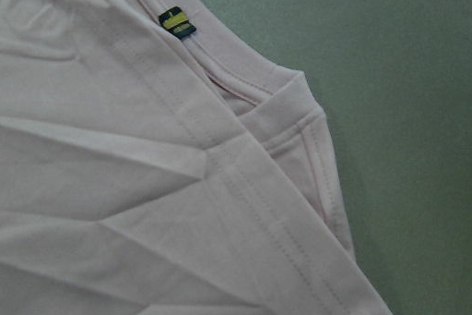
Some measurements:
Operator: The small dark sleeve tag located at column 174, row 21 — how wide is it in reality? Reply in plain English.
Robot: Around 1.1 cm, I'd say.
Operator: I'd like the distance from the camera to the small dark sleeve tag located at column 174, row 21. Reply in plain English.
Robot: I'd say 20.4 cm.
